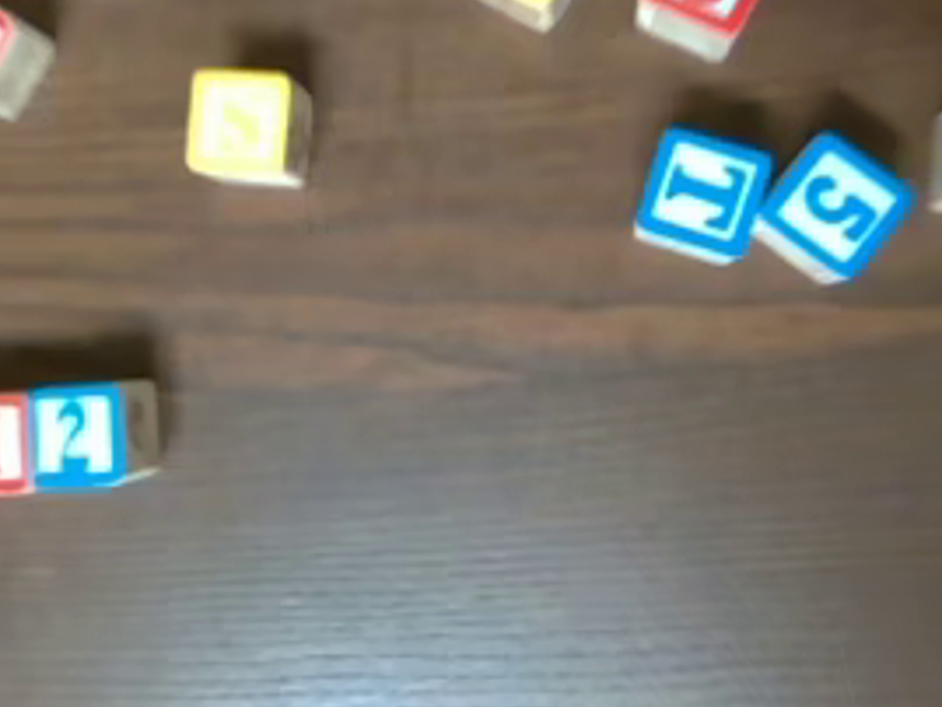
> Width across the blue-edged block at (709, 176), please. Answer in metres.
Around 0.030 m
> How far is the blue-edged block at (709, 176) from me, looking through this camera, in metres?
Around 0.314 m
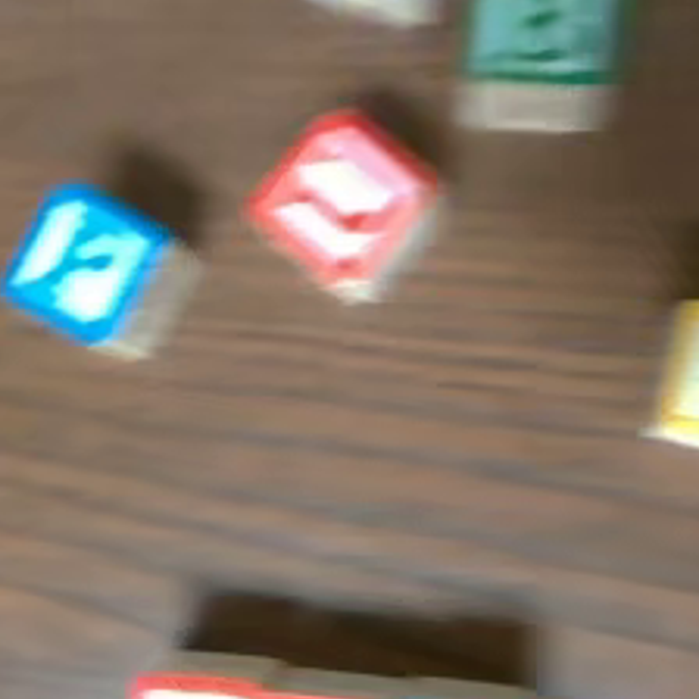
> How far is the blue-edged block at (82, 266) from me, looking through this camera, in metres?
Around 0.237 m
